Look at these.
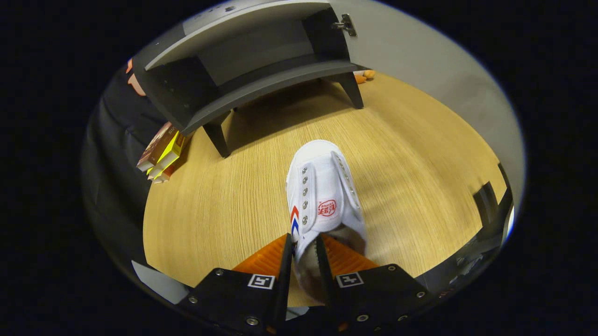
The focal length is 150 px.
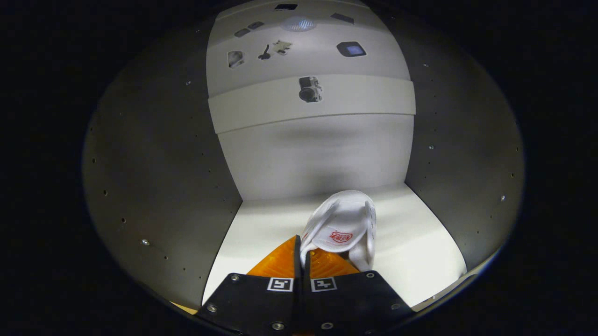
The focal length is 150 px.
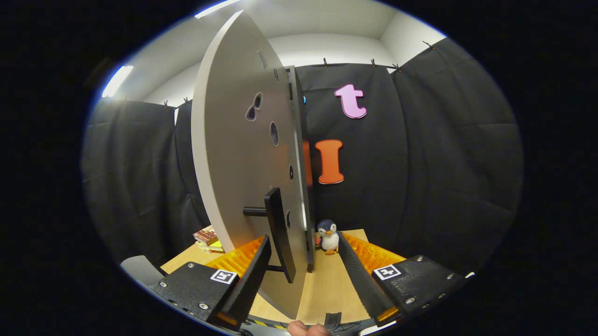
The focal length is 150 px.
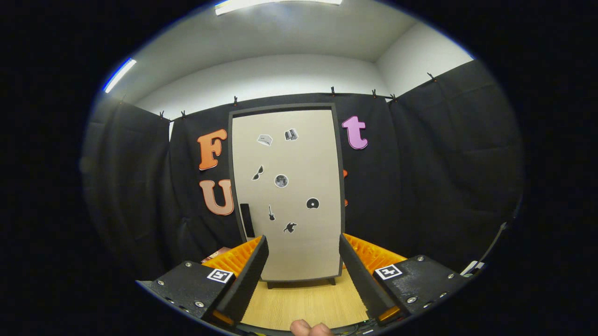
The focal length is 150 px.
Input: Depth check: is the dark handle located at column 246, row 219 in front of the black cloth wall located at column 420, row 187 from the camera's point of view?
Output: Yes
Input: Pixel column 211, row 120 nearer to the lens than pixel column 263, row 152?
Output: No
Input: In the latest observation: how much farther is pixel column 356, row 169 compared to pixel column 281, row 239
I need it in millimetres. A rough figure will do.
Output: 536 mm
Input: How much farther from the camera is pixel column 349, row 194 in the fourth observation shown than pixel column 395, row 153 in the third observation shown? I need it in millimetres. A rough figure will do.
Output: 191 mm
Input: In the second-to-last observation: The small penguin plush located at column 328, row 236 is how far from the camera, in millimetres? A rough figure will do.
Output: 699 mm
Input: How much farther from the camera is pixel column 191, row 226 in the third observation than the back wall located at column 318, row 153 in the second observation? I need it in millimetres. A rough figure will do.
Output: 769 mm
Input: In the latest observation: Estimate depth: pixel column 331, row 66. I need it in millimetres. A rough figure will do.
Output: 1236 mm
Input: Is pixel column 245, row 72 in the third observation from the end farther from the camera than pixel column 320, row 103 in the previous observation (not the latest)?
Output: No
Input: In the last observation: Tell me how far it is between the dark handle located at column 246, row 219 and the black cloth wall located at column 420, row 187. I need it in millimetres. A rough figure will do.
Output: 1127 mm
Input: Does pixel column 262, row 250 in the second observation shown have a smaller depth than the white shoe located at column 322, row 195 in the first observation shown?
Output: No
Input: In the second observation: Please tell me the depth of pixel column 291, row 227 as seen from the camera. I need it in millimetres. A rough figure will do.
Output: 227 mm
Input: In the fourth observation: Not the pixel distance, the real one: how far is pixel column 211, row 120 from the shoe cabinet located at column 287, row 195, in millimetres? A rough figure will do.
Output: 1020 mm
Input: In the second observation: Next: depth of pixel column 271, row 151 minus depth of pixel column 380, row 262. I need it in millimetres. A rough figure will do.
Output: 99 mm
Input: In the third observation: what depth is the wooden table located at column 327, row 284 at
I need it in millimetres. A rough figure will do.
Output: 467 mm
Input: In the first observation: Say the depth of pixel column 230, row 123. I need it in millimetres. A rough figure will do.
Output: 406 mm
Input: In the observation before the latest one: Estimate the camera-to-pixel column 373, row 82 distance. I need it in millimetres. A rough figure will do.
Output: 777 mm
